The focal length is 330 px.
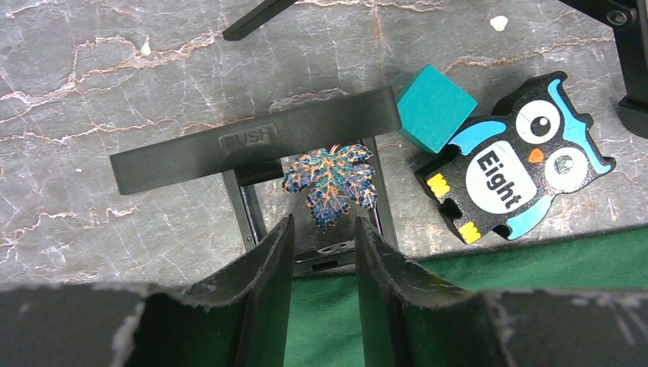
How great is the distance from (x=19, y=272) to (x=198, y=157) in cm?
15.9

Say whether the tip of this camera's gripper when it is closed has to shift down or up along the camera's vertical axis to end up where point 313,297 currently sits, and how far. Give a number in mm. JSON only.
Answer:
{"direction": "down", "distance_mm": 37}

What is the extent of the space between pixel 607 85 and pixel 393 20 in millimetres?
99

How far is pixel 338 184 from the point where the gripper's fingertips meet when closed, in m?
0.020

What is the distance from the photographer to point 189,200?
0.159m

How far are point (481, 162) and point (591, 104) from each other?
0.205 ft

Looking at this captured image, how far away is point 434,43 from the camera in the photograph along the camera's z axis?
0.475 feet

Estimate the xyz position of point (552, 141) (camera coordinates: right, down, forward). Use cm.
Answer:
(9.0, -1.8, 13.2)

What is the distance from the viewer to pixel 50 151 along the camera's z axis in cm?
15.8

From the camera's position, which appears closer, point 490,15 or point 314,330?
point 490,15

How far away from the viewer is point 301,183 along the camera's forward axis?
0.481 feet

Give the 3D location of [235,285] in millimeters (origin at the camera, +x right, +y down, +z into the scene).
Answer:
(-22, 24, 77)

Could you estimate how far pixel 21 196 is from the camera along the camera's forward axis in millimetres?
162

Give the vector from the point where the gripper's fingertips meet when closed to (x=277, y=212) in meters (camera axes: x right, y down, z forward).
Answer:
(-0.023, -0.005, 0.008)

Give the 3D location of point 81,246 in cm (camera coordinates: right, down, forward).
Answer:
(-12.5, 3.1, 16.5)

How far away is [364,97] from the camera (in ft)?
0.278

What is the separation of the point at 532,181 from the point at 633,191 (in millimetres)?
60

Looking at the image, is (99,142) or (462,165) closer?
(462,165)

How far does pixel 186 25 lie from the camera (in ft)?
0.481

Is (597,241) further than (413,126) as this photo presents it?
Yes

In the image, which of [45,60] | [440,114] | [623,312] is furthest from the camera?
[45,60]

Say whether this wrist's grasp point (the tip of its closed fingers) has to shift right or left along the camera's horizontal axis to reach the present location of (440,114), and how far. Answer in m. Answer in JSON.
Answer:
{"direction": "right", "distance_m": 0.044}

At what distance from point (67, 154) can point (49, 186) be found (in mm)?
19

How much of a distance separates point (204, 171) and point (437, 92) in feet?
0.291

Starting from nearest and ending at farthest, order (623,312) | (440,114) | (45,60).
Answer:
(623,312)
(440,114)
(45,60)

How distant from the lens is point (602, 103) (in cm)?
14.6

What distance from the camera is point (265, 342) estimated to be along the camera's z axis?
73 millimetres
